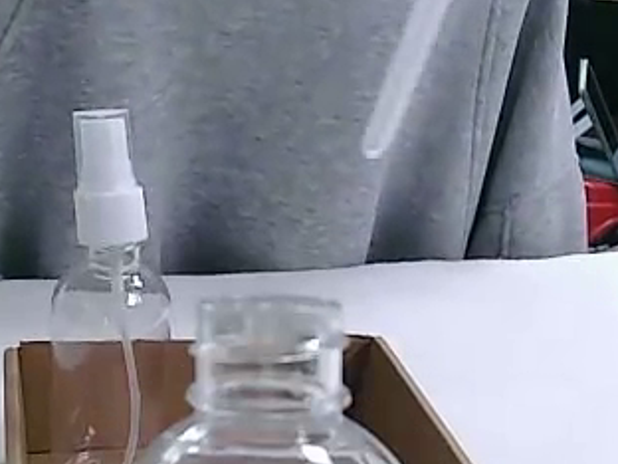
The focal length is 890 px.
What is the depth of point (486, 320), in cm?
50.0
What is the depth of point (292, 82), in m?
0.49
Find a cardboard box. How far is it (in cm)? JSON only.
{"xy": [389, 403], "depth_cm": 37.5}
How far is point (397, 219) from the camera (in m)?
0.57
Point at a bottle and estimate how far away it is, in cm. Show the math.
Pixel: (111, 300)
Edges: (52, 312), (169, 314)
Size in the image = √((169 - 52)² + (314 - 312)²) = 117 px
Real size ≈ 4.3 cm
Distance = focal length · real size / size in the image = 890 · 4.3 / 117 = 32.7 cm
